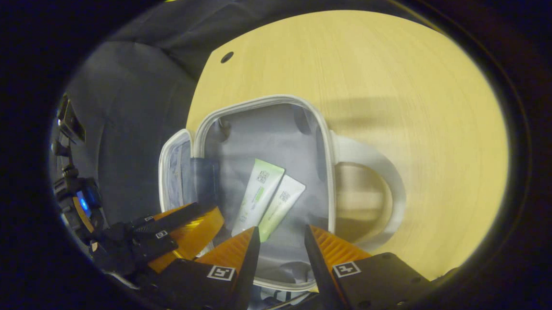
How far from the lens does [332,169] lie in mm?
90

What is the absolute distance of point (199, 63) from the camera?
57.3 centimetres

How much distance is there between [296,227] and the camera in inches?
5.38

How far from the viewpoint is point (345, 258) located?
6.9 cm

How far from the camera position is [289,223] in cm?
14.0

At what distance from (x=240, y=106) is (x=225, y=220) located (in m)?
0.153

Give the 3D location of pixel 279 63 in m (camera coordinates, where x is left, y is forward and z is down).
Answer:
(-0.004, 0.194, -0.159)

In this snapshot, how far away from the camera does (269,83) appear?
195 mm

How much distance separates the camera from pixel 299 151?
0.146m

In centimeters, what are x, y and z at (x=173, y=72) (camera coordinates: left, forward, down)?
(49.4, 51.4, -46.2)

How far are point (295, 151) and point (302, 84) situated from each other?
0.310ft

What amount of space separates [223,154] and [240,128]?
44 millimetres

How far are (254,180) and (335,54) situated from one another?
0.674 ft

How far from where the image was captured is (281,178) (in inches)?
5.85

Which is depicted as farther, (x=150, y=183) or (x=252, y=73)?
(x=150, y=183)

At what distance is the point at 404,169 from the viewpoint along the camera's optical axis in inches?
3.80

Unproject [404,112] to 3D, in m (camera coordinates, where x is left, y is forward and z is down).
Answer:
(-0.119, 0.101, -0.048)

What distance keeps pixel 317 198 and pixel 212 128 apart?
5.62 inches

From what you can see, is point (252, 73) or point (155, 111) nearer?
point (252, 73)

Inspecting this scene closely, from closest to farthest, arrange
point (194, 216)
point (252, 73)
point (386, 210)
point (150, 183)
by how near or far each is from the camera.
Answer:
1. point (386, 210)
2. point (194, 216)
3. point (252, 73)
4. point (150, 183)

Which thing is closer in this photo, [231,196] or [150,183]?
[231,196]

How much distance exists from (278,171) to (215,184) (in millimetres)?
83

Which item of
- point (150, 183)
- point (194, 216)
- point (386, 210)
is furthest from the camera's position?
point (150, 183)
